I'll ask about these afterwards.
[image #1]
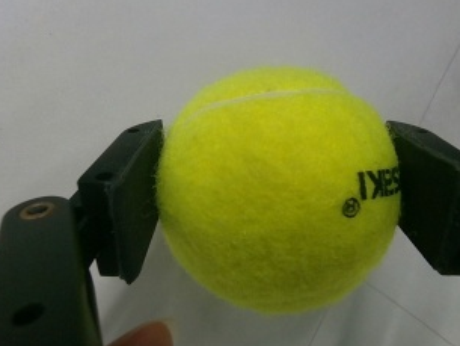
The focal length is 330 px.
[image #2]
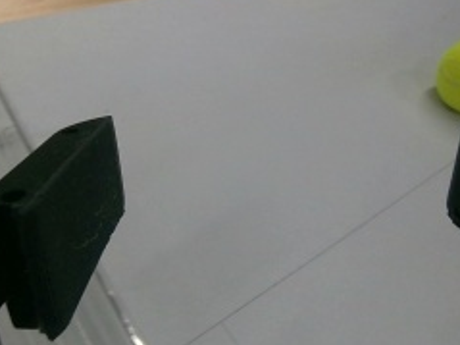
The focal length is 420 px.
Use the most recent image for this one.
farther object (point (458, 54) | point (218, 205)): Point (458, 54)
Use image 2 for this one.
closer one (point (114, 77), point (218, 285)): Point (218, 285)
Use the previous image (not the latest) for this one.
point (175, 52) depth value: 14.8cm
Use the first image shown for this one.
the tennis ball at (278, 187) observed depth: 7.1cm
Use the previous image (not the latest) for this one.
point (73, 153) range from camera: 12.7cm
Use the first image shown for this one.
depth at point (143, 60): 14.4cm
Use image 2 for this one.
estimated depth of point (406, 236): 27.1cm
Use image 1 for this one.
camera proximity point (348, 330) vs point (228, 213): Point (228, 213)
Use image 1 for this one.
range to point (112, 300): 11.3cm
